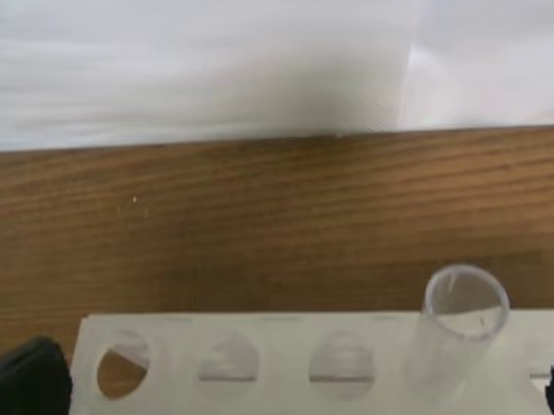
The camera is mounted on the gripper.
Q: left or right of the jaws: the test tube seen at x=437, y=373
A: Right.
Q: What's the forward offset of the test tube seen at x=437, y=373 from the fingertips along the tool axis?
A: Roughly 2.5 centimetres.
